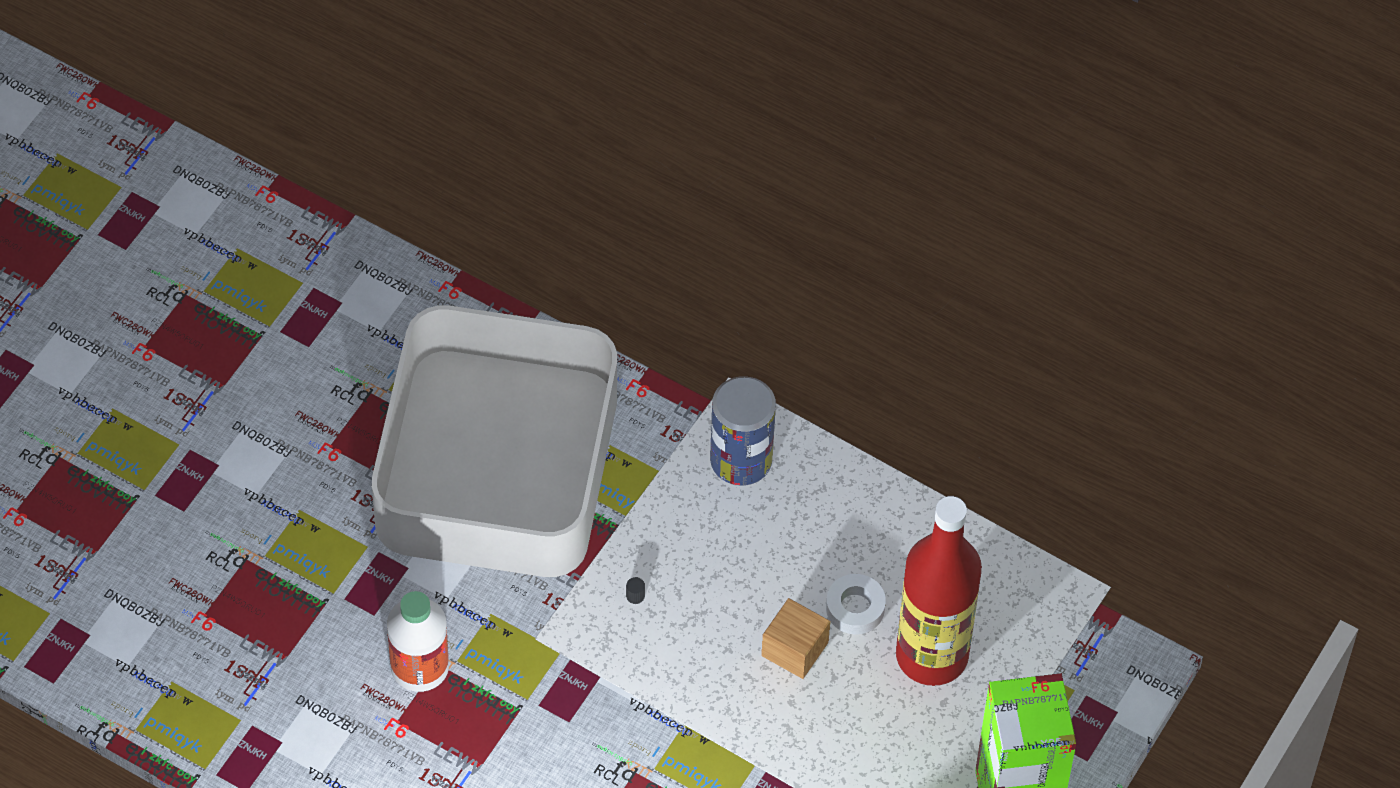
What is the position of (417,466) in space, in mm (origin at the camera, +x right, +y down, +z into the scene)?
(-298, 77, 4827)

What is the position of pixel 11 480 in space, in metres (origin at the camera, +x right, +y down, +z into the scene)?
(-0.725, 0.091, 4.813)

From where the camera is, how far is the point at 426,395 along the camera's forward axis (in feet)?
15.986

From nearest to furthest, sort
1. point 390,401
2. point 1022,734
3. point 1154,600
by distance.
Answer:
point 1022,734, point 390,401, point 1154,600

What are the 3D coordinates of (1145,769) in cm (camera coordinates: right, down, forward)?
(55.0, 46.3, 563.8)

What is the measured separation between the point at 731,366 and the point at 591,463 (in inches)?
47.48

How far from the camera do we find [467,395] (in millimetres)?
4873

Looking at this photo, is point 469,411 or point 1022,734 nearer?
point 1022,734

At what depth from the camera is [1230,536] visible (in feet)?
19.063

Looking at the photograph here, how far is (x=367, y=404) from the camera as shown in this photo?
4.869 m

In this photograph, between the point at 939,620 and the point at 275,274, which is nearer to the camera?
the point at 939,620

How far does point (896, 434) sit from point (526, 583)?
120.8 cm

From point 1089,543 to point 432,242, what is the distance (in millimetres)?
957

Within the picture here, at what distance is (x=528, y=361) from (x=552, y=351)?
38mm

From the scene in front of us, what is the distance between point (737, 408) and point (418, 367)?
1.240 feet

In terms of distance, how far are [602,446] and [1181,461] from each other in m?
1.304

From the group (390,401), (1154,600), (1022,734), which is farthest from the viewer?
(1154,600)

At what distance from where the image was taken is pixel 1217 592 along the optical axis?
5768mm

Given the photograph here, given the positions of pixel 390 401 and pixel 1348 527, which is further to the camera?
pixel 1348 527

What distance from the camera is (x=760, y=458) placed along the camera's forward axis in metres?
4.782

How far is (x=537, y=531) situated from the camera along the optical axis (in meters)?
4.693

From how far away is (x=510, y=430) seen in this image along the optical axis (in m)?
4.852

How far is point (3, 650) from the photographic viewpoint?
4.709 meters
